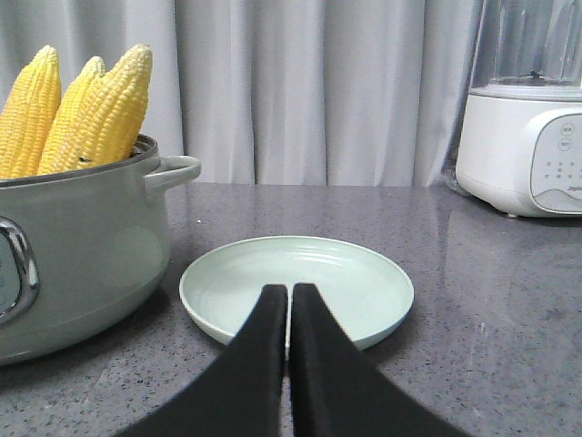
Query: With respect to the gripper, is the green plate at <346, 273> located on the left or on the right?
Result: Right
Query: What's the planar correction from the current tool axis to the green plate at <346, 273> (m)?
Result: 0.055 m to the right / 0.146 m down
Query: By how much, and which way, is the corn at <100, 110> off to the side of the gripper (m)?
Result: 0.132 m to the left
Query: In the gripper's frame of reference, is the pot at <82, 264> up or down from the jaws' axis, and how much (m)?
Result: 0.073 m down
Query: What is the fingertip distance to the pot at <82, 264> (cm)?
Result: 22.5 cm
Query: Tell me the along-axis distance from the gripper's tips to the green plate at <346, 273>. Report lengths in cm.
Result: 27.8 cm
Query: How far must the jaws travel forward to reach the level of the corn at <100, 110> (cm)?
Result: 22.2 cm
